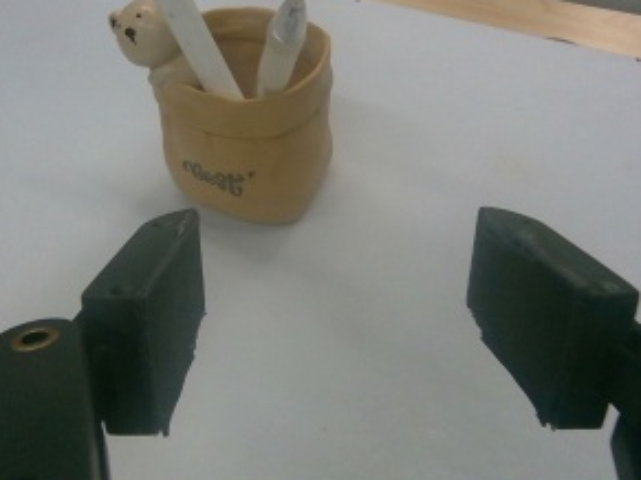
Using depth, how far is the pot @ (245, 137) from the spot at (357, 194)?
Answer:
81 millimetres
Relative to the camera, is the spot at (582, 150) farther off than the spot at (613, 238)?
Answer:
Yes
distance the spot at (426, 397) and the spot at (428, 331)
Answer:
29 millimetres
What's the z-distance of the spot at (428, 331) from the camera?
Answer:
206 millimetres
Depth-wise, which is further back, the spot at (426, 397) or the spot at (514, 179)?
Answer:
The spot at (514, 179)
